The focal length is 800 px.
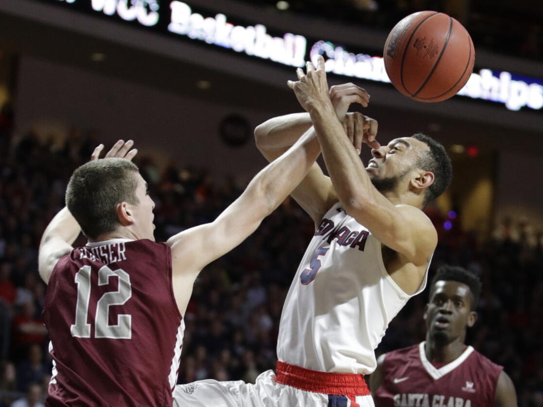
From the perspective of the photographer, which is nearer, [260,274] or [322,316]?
[322,316]

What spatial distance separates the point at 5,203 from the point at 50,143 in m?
2.57

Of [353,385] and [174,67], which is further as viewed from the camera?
[174,67]

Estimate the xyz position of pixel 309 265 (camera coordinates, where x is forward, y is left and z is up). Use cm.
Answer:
(385, -18, -30)

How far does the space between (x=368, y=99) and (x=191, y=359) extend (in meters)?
7.10

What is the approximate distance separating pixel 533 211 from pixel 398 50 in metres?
17.6

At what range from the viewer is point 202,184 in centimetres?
1565

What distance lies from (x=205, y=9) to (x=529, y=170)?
33.4 ft

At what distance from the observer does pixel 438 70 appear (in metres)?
4.03

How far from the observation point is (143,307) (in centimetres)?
297

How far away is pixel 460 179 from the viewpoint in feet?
70.3

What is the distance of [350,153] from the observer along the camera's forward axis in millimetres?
3483

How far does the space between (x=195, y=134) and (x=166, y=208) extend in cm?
504

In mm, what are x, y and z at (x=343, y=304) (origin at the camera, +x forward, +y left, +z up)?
(3692, -335, -470)

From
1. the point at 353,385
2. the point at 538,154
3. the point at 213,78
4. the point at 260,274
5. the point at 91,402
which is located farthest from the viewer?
the point at 538,154

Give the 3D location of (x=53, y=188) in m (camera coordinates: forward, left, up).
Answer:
(12.47, 3.41, 0.24)

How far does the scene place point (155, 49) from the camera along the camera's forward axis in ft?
47.4

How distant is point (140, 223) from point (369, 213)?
3.23 feet

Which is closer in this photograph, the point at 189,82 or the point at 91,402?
the point at 91,402

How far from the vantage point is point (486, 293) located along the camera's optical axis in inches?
625

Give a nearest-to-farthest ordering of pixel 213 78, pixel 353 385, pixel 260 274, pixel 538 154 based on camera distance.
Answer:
pixel 353 385 → pixel 260 274 → pixel 213 78 → pixel 538 154

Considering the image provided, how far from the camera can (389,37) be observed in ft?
13.8

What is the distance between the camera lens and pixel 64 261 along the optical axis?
10.5 ft
